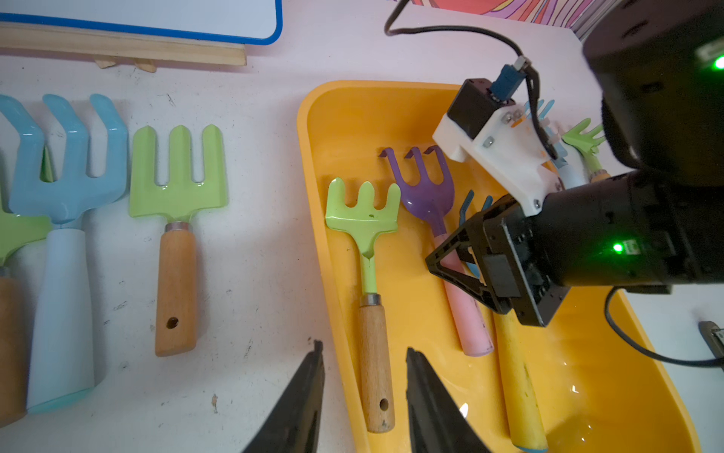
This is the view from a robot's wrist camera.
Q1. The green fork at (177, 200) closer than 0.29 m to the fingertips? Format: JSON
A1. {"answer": true}

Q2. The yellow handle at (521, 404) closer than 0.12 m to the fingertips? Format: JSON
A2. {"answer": false}

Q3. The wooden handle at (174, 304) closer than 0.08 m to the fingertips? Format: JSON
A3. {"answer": false}

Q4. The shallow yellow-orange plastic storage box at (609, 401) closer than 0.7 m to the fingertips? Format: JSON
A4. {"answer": true}

